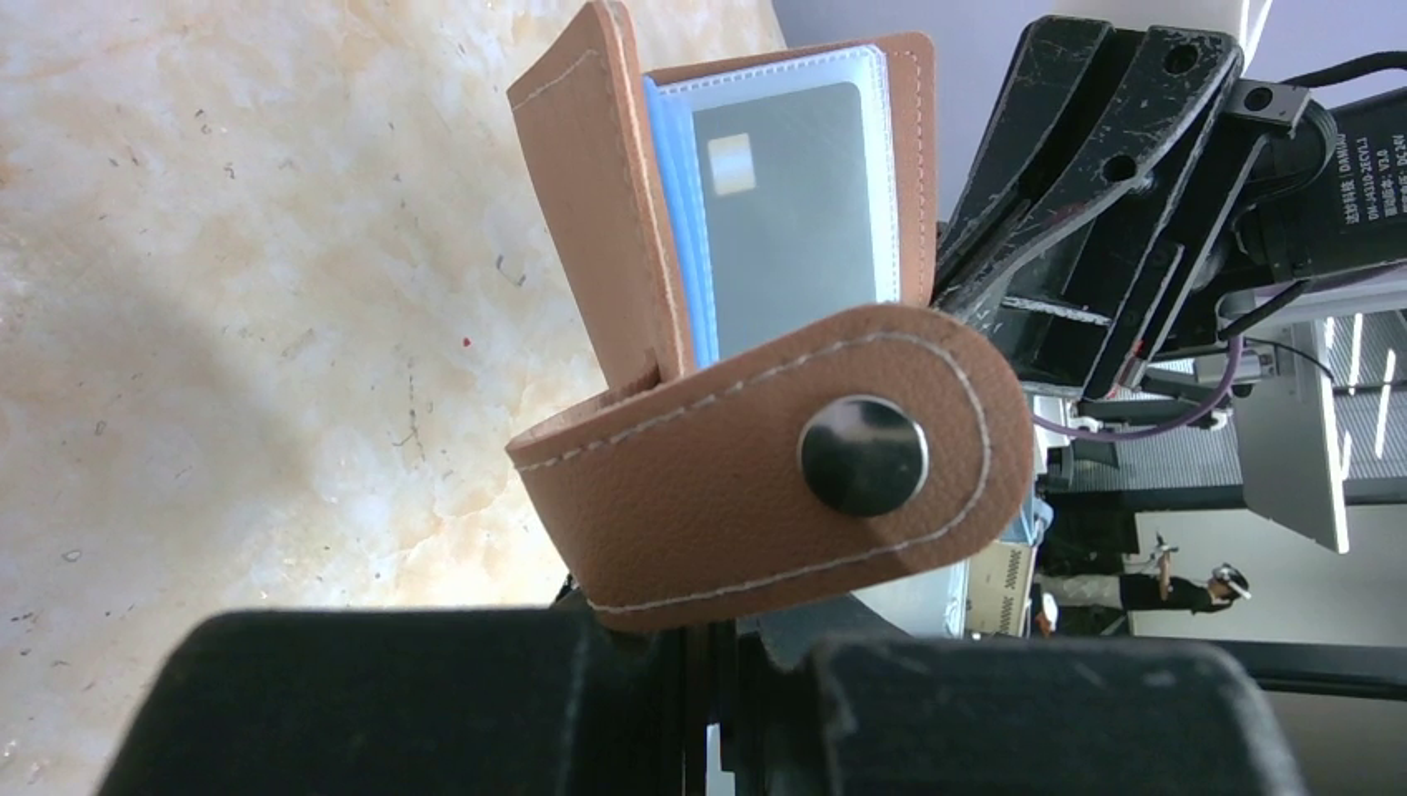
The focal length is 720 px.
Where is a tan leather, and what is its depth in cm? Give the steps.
Location: (691, 526)
Edge pixels: (563, 556), (1021, 393)
Size in pixels = √((1021 - 563)² + (556 - 393)²) = 486 px
True size ≈ 4.5 cm
Depth = focal length × true size / size in pixels = 720 × 4.5 / 486 = 6.7 cm
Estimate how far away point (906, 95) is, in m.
0.139
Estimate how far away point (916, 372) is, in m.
0.060
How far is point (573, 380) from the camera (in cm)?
30.9
